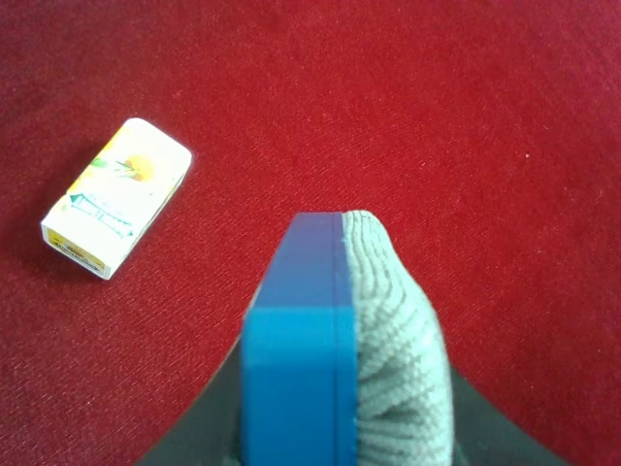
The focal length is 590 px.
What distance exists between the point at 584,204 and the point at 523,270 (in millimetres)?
96

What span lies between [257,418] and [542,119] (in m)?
0.498

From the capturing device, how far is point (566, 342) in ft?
1.483

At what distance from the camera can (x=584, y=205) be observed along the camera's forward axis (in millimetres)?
501

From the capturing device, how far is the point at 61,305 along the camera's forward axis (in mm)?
328

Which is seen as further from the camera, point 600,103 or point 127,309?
point 600,103

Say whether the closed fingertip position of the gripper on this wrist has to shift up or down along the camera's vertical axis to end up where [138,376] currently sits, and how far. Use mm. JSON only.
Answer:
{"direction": "down", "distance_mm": 51}

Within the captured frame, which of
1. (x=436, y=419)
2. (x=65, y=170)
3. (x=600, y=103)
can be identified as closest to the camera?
(x=436, y=419)

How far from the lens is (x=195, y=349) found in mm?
348

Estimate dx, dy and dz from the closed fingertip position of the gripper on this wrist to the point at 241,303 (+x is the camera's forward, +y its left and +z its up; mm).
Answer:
(246, 49, -15)

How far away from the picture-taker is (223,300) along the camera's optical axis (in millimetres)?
363

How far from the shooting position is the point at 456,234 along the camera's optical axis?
443mm

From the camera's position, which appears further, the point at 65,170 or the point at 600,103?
the point at 600,103

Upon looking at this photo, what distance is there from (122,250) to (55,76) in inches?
5.12

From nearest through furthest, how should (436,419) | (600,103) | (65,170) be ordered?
(436,419), (65,170), (600,103)

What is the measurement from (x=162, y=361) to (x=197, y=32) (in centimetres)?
22.3

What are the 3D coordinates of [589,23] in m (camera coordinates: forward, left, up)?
(0.574, -0.265, 0.203)

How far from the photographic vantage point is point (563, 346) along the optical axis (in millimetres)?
450

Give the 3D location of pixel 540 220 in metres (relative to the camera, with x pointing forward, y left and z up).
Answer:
(0.478, -0.182, 0.011)

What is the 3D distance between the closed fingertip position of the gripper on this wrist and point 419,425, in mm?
44

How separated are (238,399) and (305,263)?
0.078 feet

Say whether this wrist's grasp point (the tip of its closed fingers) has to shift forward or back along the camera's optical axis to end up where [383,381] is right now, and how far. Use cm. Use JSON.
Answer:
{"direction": "back", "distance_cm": 4.2}

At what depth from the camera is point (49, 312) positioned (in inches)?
12.79

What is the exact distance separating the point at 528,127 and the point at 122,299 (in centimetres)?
35.6

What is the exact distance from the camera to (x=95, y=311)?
0.334 metres

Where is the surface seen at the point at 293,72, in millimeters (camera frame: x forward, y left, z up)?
(430, 15, 118)

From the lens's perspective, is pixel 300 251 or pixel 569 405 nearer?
pixel 300 251
